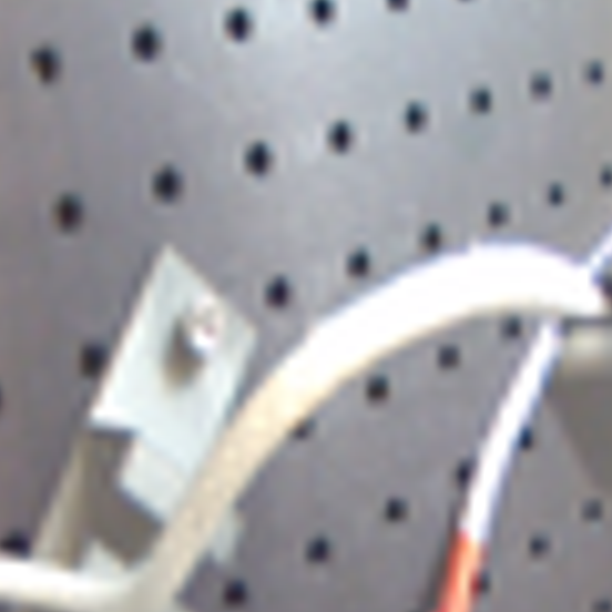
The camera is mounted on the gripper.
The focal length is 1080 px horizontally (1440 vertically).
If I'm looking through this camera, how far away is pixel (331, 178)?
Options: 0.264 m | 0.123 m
0.264 m
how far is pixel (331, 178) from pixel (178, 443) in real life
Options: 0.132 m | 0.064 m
0.064 m
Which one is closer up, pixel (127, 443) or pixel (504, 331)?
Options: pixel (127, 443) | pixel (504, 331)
pixel (127, 443)
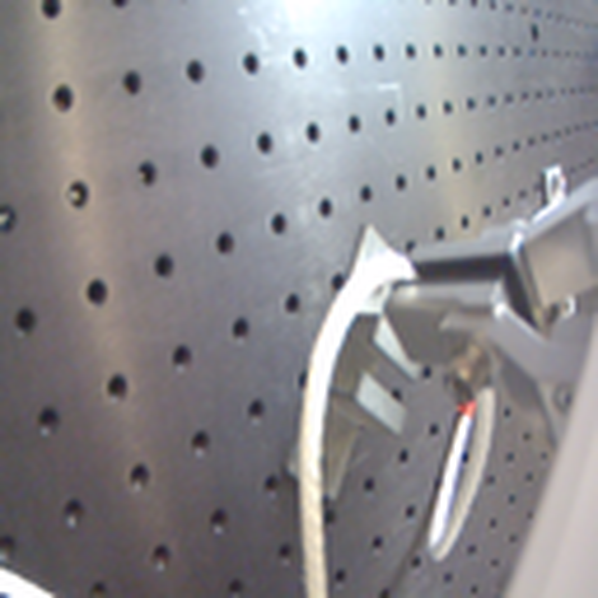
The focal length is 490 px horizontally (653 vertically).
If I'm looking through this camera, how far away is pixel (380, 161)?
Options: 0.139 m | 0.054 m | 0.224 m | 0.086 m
0.224 m
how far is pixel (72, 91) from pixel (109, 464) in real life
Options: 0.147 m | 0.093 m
0.093 m
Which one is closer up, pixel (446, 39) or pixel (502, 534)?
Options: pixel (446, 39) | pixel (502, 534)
pixel (446, 39)
